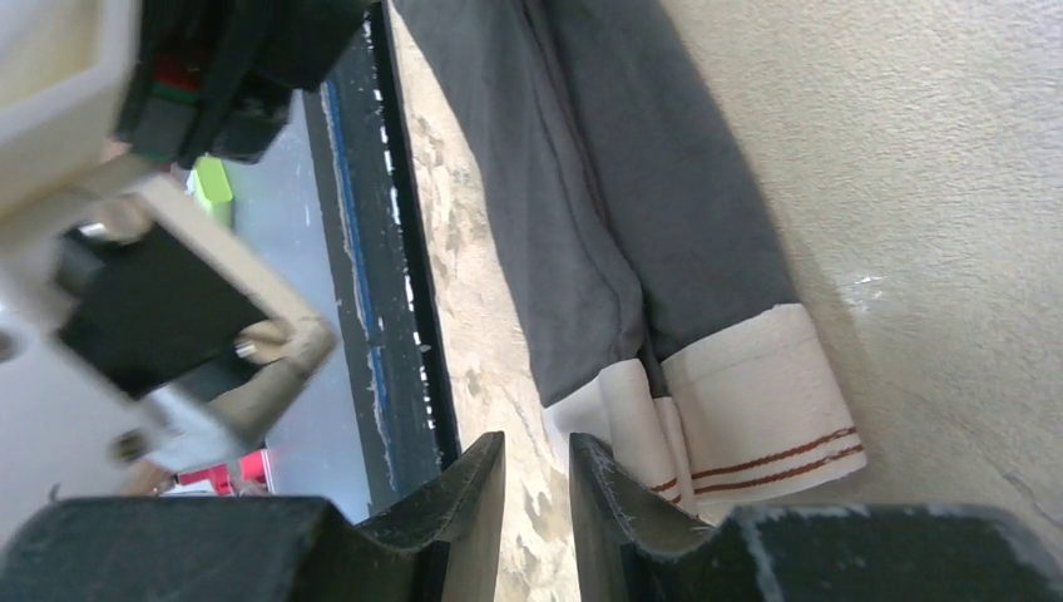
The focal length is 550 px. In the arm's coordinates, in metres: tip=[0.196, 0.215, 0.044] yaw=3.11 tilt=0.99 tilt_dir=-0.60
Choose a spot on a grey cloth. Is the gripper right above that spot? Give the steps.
Grey cloth: at (639, 257)
Spot straight below the gripper: (580, 422)
Gap right in the image ≈ 0.006 m
Gap up in the image ≈ 0.047 m
Image right, in the arm's axes = (cos(yaw), sin(yaw)) = (cos(3.11), sin(3.11)) = (-1.000, 0.032)
Image up, in the arm's axes = (-sin(yaw), cos(yaw)) = (-0.032, -1.000)
Move = gap right × image right + gap up × image up = 0.006 × (-1.000, 0.032) + 0.047 × (-0.032, -1.000) = (-0.008, -0.047) m
Goal = tip + move = (0.196, 0.215) + (-0.008, -0.047) = (0.188, 0.168) m
Length of the move = √((-0.008)² + (-0.047)²) = 0.048 m
Lined up (within 0.02 m)? 0.048 ≥ 0.02, so no
